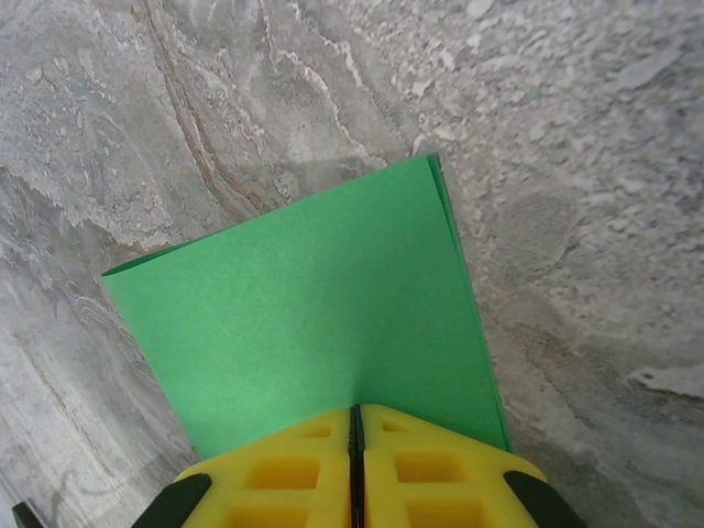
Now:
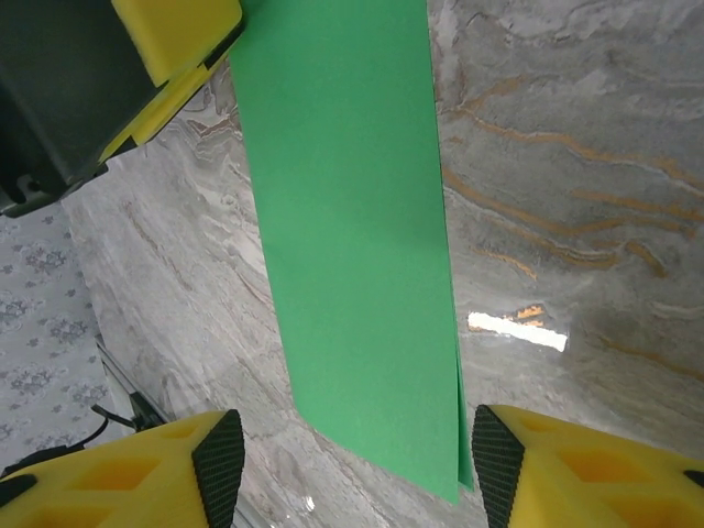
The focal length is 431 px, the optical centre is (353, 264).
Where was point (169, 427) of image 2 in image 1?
on the gripper
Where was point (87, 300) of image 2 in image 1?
out of view
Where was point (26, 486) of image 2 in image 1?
on the gripper
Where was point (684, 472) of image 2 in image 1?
on the gripper
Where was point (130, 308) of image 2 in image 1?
[19, 429]
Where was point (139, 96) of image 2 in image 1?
out of view
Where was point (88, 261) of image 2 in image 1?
out of view
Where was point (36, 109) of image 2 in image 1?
out of view
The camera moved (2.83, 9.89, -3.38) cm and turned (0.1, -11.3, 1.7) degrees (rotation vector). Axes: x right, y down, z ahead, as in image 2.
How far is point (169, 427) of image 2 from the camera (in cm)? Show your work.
In image 1: it moves with the camera, so can't triangulate
Depth ≈ 8.0 cm
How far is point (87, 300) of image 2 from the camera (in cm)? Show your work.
In image 1: out of view, so can't triangulate
Depth ≈ 67.7 cm
